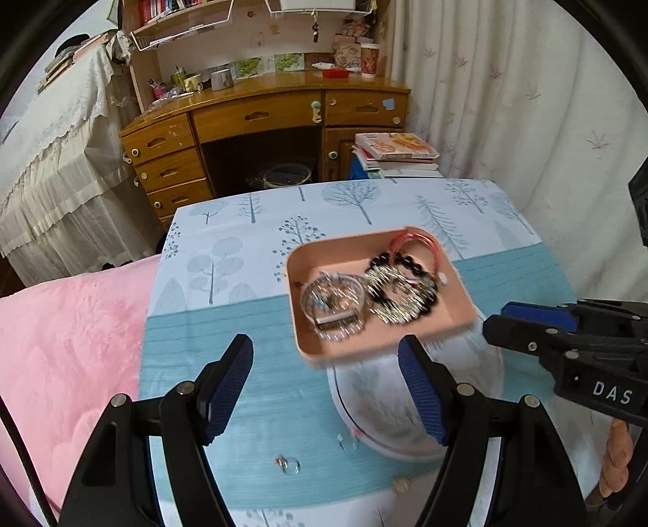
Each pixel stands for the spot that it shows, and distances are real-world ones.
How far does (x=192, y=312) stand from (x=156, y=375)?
0.09 m

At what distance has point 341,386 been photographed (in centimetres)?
22.4

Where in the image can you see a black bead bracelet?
(405, 264)

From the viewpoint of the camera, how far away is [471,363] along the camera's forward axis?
22.9cm

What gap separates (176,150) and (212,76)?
1.175ft

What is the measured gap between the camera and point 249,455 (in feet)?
0.60

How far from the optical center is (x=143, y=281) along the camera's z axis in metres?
0.45

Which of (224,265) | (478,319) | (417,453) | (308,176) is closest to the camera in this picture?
(417,453)

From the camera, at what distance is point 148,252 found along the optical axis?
3.502ft

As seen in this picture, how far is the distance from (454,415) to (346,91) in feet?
3.21

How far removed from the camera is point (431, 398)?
0.249 ft

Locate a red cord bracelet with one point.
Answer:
(421, 243)

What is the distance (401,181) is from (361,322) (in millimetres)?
297

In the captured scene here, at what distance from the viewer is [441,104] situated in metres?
0.65

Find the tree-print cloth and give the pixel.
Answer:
(270, 392)

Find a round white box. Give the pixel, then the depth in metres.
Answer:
(377, 401), 0.214 metres

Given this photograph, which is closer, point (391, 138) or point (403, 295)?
point (403, 295)

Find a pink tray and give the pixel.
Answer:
(458, 320)

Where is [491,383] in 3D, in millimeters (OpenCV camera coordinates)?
(189, 121, 212)

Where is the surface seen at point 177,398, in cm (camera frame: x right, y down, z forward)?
(-5.0, 4.2, 6.7)

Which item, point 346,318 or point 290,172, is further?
point 290,172

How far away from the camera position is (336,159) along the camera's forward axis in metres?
0.97
